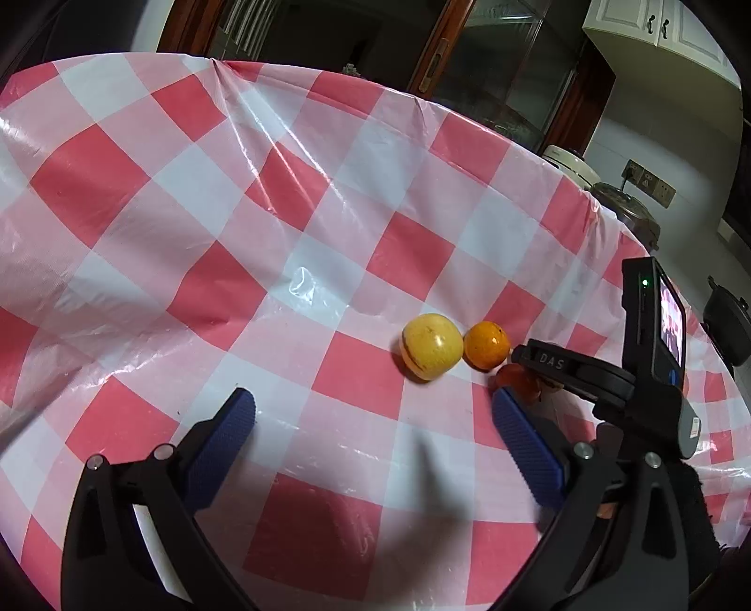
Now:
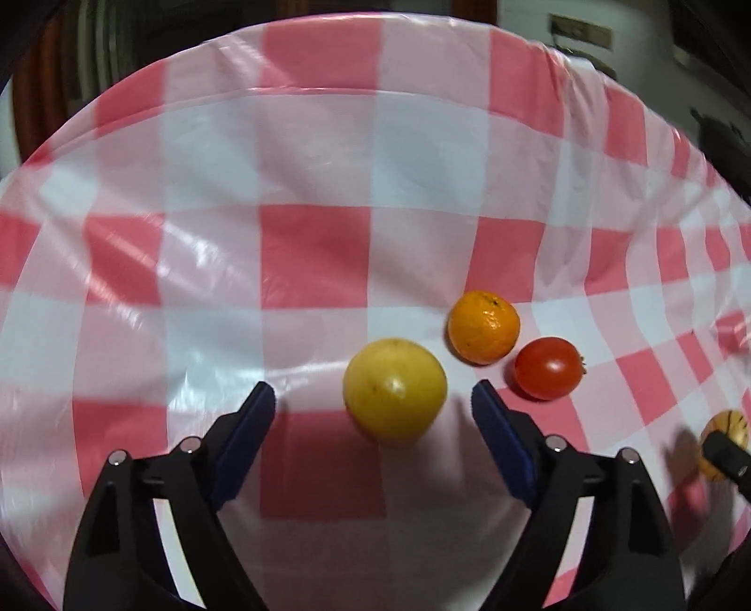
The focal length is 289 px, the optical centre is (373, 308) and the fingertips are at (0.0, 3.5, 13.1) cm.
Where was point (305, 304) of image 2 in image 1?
[391, 281]
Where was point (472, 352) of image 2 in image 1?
[475, 354]
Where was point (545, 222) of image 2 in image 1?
[546, 303]
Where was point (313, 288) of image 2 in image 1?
[400, 275]
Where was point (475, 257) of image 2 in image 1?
[496, 304]
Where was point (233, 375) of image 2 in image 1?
[327, 298]
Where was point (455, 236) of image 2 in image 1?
[491, 286]
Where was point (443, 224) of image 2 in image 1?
[487, 276]
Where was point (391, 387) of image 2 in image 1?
[435, 340]
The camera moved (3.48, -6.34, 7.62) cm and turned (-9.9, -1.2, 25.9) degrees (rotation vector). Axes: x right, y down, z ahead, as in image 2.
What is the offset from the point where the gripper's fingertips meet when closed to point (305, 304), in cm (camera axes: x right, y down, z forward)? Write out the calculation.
Same point in image 1: (391, 281)
Lens distortion: small
Without the rotation = (391, 281) rotated by (9.9, 1.2, -25.9) degrees = (372, 224)
Disparity in y = 224 - 304 = -80 px
Pixels from centre = 224 - 308 = -84 px
Depth = (focal length * move down - pixels from centre * move ahead) / disparity = (289 * (-6.34) - (-84) * 7.62) / (-80) = (-1832.26 - (-640.08)) / (-80) = -1192.18 / (-80) = 14.9 cm
Right of the camera = (x - centre x) * depth / focal length = (305 - 373) * 14.9 / 289 = -3.5 cm
Down from the camera = (y - centre y) * depth / focal length = (304 - 308) * 14.9 / 289 = -0.2 cm
From the fingertips = (right, down, depth) - fingertips = (-3.5, -0.2, 14.9) - (0.0, 3.5, 13.1) = (-3.5, -3.7, 1.8) cm
Between the fingers? no
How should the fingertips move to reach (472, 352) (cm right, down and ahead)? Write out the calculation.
Same point in image 1: (475, 354)
Lens distortion: small
Without the rotation = (475, 354) rotated by (9.9, 1.2, -25.9) degrees = (481, 255)
Disparity in y = 255 - 352 = -97 px
Pixels from centre = 255 - 308 = -53 px
Depth = (focal length * move down - pixels from centre * move ahead) / disparity = (289 * (-6.34) - (-53) * 7.62) / (-97) = (-1832.26 - (-403.86)) / (-97) = -1428.4 / (-97) = 14.7 cm
Right of the camera ≈ 5.3 cm
Down from the camera ≈ 2.3 cm
From the fingertips = (right, down, depth) - fingertips = (5.3, 2.3, 14.7) - (0.0, 3.5, 13.1) = (5.3, -1.2, 1.6) cm
Between the fingers? no
